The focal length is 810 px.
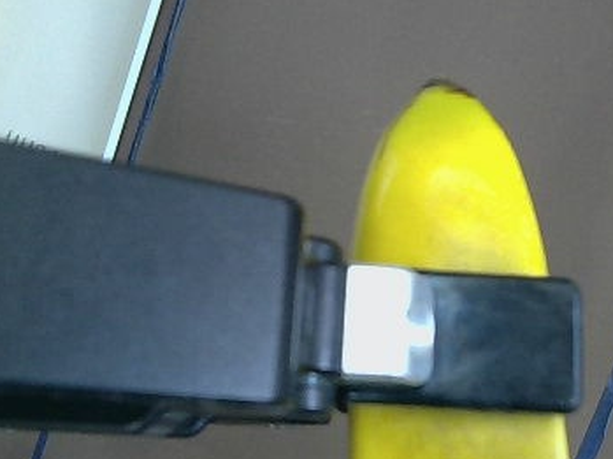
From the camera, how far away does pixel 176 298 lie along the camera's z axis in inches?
3.97

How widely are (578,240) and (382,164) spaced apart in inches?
12.74

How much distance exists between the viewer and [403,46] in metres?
0.510

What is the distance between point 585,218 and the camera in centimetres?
43.0

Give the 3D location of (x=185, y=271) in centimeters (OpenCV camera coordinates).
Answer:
(-1.5, 0.5, 10.2)

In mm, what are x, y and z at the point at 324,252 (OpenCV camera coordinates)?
(3, 3, 120)

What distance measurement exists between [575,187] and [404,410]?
13.61 inches

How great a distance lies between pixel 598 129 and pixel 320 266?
14.00 inches

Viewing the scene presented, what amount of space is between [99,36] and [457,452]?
615 millimetres

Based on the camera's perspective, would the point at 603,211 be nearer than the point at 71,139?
Yes

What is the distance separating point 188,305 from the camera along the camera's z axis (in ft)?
0.332

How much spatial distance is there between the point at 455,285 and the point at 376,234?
19 mm

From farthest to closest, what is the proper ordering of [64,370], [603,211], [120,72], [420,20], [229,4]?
[120,72]
[229,4]
[420,20]
[603,211]
[64,370]

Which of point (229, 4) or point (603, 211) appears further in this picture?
point (229, 4)

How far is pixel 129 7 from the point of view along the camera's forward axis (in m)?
0.656

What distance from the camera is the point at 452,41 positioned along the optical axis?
0.489 meters

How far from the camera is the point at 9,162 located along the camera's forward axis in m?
0.097

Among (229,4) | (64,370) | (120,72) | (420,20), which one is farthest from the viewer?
(120,72)

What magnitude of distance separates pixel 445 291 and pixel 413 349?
1.0 cm

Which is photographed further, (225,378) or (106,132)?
(106,132)

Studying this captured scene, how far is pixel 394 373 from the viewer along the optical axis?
11.5 centimetres

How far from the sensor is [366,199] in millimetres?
138

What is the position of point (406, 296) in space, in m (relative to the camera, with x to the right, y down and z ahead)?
(0.015, 0.010, 0.117)
